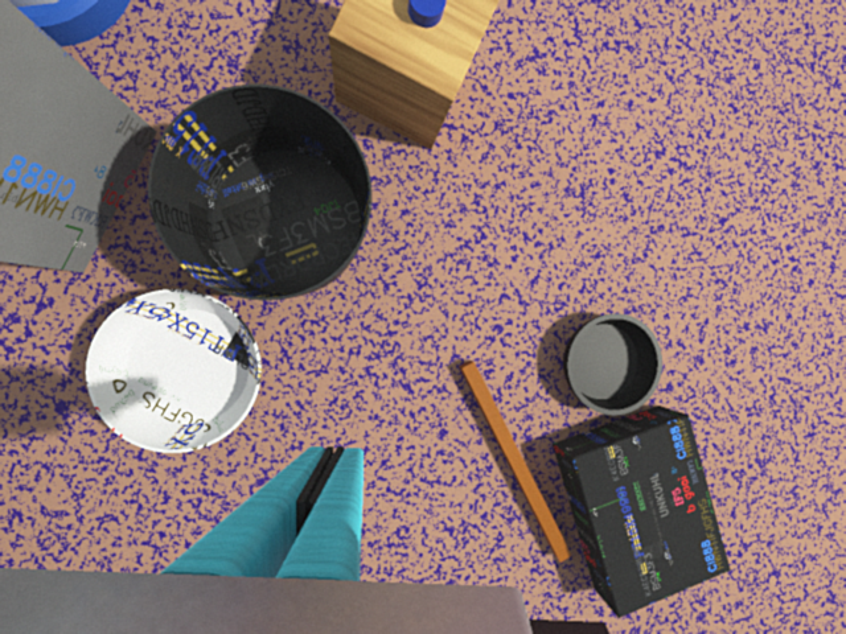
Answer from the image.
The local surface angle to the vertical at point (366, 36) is 90 deg.
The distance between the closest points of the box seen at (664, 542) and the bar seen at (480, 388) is 1.1 cm.
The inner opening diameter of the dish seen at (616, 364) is 5.5 cm.
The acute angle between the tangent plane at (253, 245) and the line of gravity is 90 deg.
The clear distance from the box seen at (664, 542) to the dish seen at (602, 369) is 0.9 cm.
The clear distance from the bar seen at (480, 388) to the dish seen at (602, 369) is 4.4 cm.
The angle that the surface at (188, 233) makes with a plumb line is 4 deg.
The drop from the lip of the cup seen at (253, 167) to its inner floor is 6.5 cm.
